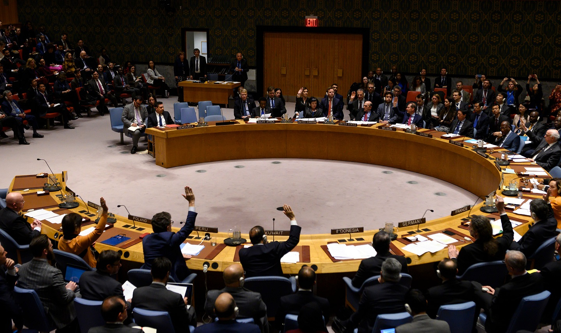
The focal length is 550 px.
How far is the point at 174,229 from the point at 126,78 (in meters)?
12.7

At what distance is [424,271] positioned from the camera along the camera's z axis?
5.32 meters

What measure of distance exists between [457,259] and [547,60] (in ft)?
41.4

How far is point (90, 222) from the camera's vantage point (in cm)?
612

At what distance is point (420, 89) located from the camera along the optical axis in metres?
15.5

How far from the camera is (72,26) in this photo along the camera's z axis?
19.5 metres

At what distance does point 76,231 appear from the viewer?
515 centimetres

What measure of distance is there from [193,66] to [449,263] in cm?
1472

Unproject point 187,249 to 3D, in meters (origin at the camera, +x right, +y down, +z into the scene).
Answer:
(-0.91, 0.81, 5.38)

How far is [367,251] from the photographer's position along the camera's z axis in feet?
17.5

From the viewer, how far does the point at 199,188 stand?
948cm

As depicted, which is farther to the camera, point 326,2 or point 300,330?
point 326,2

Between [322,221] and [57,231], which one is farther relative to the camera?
[322,221]

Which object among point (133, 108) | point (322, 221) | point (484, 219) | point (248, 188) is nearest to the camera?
point (484, 219)

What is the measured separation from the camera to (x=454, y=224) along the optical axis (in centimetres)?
607

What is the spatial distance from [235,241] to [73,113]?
11321 millimetres

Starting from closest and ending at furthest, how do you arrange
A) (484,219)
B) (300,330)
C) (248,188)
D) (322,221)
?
(300,330), (484,219), (322,221), (248,188)

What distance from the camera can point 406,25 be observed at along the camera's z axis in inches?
651

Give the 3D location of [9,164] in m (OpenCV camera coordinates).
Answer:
(-5.29, -0.04, 10.70)

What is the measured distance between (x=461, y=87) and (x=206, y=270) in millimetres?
10311

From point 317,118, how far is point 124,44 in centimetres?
1056

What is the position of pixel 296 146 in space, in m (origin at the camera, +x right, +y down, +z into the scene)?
(0.34, -0.42, 11.64)

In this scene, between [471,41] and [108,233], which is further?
[471,41]
